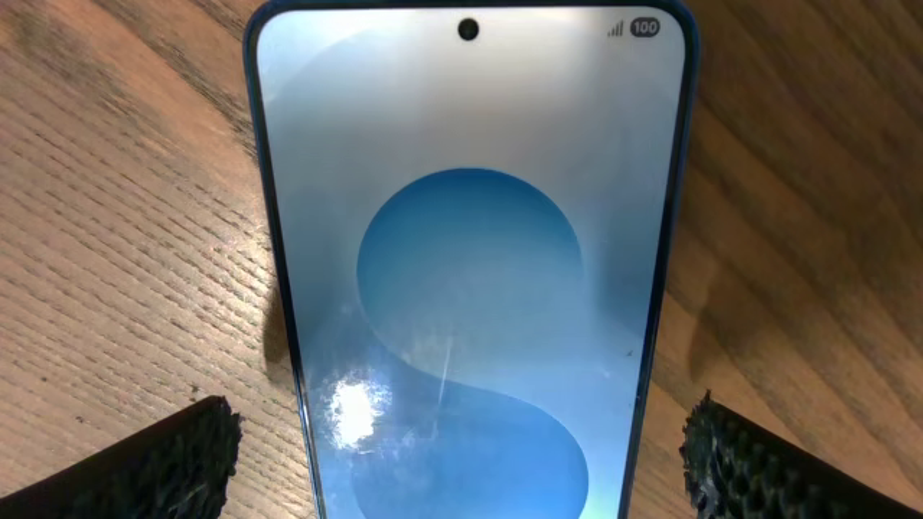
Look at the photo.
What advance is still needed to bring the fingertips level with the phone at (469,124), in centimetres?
1.3 cm.
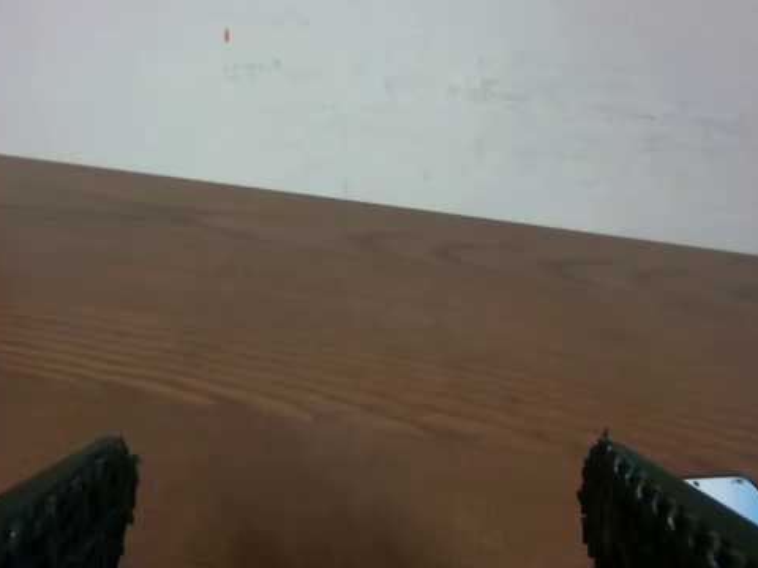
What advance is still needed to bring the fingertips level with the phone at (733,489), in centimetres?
14.2 cm.
